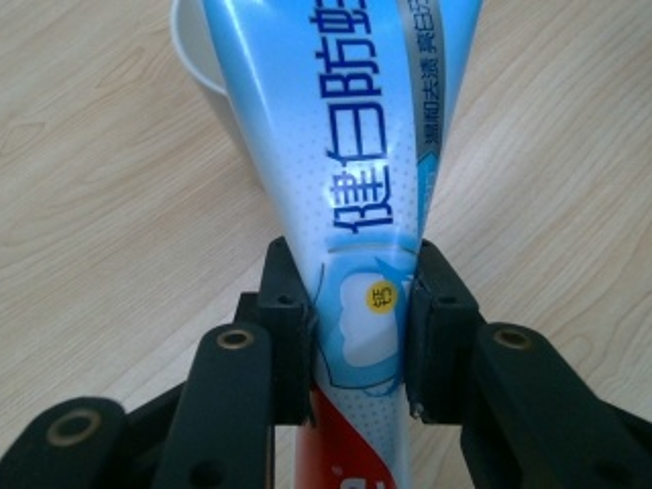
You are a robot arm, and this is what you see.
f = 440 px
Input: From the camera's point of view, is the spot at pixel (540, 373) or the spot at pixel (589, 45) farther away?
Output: The spot at pixel (589, 45).
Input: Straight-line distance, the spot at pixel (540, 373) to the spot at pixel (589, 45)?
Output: Approx. 0.248 m.
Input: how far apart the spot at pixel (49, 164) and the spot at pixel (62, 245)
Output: Approx. 0.051 m.
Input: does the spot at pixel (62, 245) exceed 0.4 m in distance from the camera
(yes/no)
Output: No.
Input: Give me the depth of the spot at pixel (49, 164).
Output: Approx. 0.243 m.
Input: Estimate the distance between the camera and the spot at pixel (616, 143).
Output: Approx. 0.228 m.
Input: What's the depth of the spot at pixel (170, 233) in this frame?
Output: Approx. 0.228 m.
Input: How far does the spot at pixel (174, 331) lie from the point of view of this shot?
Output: Approx. 0.213 m.
